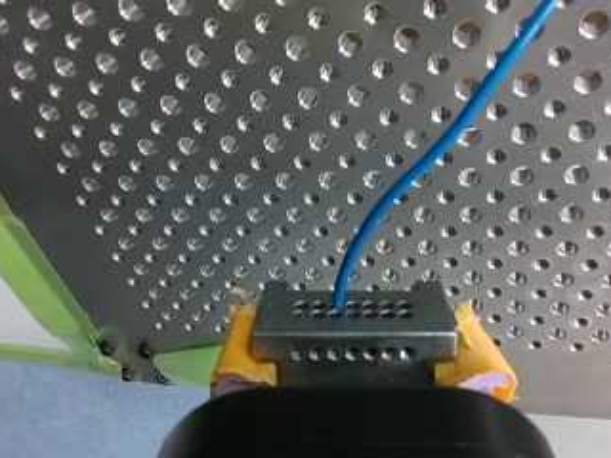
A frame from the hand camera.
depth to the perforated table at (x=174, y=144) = 10 inches
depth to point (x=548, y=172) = 9 inches
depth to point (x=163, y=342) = 15 inches
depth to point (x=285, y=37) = 8 inches
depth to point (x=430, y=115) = 9 inches
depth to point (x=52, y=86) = 10 inches
